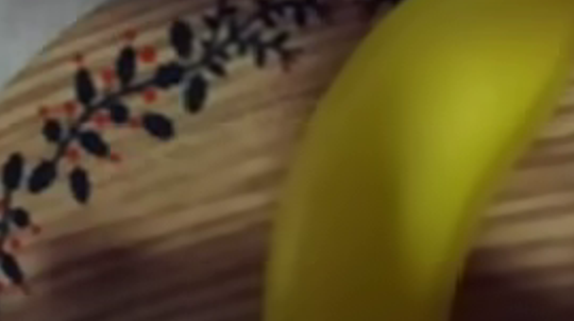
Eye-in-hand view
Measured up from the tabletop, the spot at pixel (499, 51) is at 1.2 inches.
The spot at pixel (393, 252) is 1.5 inches above the tabletop.
